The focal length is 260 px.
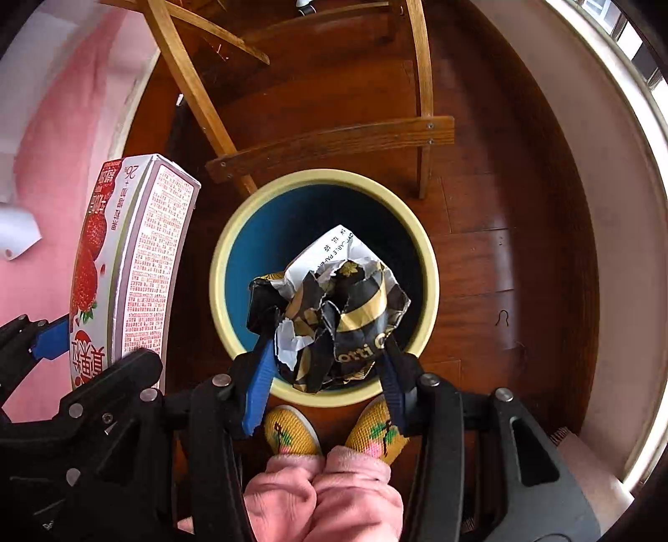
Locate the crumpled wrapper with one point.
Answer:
(338,317)

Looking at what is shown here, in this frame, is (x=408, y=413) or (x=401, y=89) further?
(x=401, y=89)

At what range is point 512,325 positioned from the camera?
17.17 inches

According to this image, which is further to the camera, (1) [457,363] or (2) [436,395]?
(1) [457,363]

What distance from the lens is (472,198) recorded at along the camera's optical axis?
48.0cm

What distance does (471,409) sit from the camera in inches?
2.76

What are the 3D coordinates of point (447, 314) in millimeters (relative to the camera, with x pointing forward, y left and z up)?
(474, -243, -104)

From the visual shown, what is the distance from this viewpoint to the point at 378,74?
0.574m

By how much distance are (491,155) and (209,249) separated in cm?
73.1

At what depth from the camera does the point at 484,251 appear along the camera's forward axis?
0.467 m

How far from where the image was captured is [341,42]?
1.998ft

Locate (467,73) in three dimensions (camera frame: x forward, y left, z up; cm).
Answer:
(49.3, -39.3, 53.2)

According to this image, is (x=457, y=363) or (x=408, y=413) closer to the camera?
(x=408, y=413)

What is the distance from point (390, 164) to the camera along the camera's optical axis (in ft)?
1.715

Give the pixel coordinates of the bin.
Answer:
[267,200]

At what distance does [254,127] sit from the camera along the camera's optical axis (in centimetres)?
64.6

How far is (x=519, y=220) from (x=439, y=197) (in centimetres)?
20.0

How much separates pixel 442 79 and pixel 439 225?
0.426 m

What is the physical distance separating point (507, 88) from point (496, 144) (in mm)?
228
